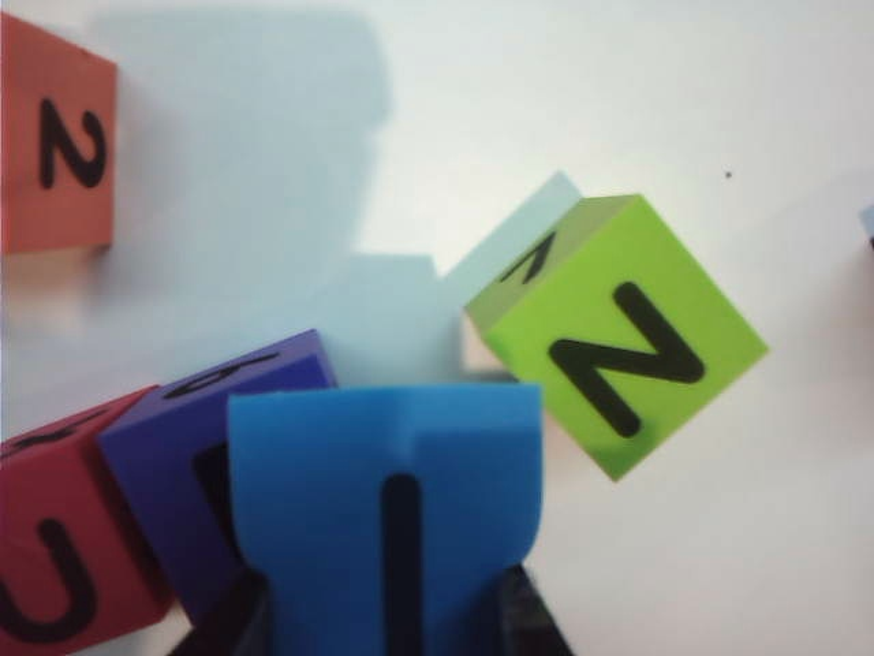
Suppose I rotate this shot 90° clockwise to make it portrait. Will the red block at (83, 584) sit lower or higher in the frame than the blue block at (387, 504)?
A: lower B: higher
B: higher
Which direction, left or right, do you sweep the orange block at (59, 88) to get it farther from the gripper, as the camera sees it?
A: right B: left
B: left
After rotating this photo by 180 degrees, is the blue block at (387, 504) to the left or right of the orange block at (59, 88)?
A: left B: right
A: left
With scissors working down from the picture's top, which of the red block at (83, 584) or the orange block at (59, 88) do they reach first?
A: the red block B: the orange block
B: the orange block
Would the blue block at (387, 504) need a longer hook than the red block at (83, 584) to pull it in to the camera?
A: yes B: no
B: no
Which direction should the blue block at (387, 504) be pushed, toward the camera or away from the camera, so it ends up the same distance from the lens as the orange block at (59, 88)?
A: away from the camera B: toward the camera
A: away from the camera
